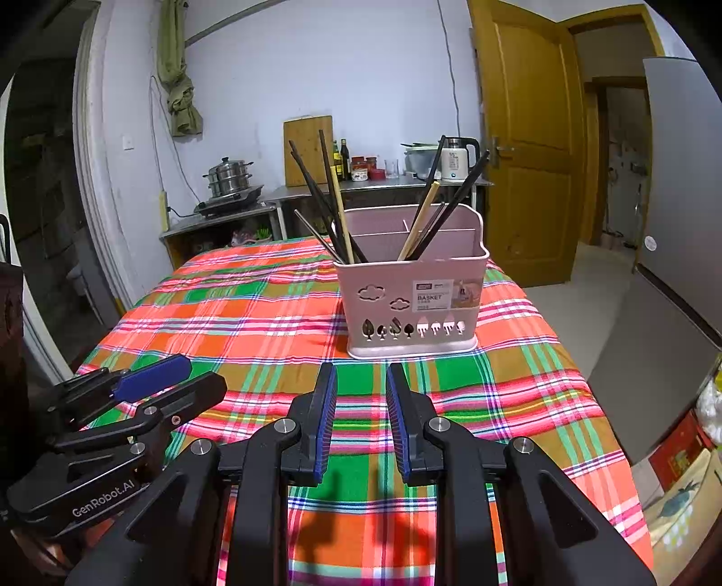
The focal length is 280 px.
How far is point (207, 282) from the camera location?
1.632 feet

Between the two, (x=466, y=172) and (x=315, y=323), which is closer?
(x=315, y=323)

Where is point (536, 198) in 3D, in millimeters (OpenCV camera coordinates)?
(1071, -627, 1338)

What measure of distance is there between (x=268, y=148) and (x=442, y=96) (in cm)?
115.4

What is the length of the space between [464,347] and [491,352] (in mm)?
31

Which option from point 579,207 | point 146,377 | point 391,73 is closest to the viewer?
point 146,377

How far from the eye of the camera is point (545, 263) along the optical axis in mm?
1571

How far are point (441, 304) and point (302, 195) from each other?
3.792 ft

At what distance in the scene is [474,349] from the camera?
0.921ft

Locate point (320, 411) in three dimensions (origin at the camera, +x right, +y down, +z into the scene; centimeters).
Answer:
(-1.3, 3.6, 8.6)

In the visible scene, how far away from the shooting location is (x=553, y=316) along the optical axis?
1388 millimetres

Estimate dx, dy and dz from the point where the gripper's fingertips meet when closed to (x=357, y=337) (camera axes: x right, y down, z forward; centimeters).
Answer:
(-0.2, 0.0, 15.8)

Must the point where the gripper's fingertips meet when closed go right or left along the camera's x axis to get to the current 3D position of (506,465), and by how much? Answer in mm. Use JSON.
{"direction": "right", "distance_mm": 41}

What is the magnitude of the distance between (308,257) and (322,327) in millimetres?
228

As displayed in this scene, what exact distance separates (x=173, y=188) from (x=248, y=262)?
50.25 inches

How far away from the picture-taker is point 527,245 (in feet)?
4.917

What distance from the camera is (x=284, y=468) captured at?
2.45 inches

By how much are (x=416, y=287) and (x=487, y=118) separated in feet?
4.758

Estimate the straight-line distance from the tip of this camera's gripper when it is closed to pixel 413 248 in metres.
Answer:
0.140

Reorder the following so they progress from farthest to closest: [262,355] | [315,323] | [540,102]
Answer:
[540,102], [315,323], [262,355]

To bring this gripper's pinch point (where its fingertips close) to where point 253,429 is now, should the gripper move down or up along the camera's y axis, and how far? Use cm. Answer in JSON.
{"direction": "down", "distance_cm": 8.0}

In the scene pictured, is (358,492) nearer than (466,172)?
Yes

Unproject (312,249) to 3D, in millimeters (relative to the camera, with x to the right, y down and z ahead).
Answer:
(-103, -122, 618)

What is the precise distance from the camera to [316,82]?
4.221 ft

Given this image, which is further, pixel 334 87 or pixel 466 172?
pixel 334 87

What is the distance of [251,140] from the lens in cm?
145.2

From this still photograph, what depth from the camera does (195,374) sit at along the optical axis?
289mm
